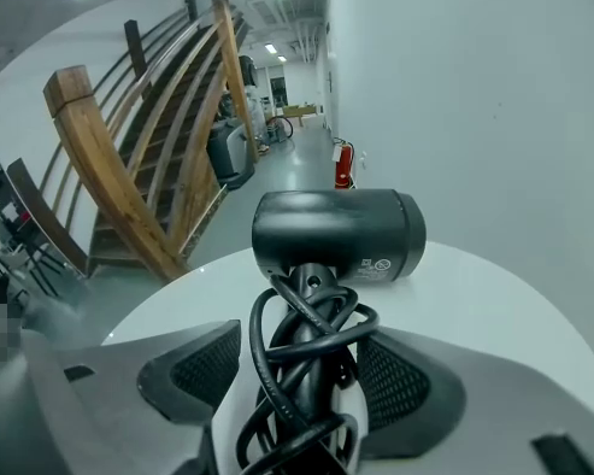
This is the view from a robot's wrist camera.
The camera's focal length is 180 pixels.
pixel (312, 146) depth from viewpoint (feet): 8.9
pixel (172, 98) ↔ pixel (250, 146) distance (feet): 3.5
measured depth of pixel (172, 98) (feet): 3.6
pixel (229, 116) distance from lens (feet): 6.5
